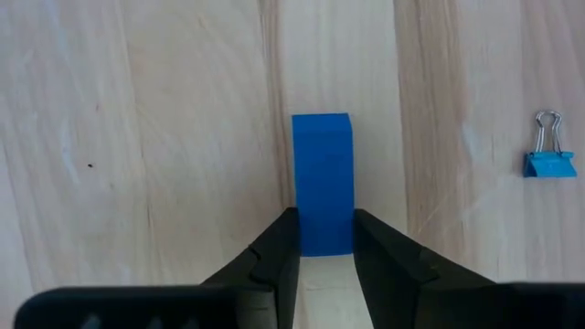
Q: in the gripper's frame, how should the end effector translate to align with the small blue binder clip at (550, 157)?
A) left: 7.0 centimeters, then down: 2.7 centimeters
B) right: 7.0 centimeters, then down: 2.7 centimeters
C) left: 7.0 centimeters, then up: 2.7 centimeters
D) right: 7.0 centimeters, then up: 2.7 centimeters
D
Lining up with the small blue eraser at (322, 174) — what's the left/right and up/down move for the gripper?
A) left: 0.2 centimeters, then down: 2.3 centimeters
B) left: 0.2 centimeters, then up: 2.3 centimeters
B
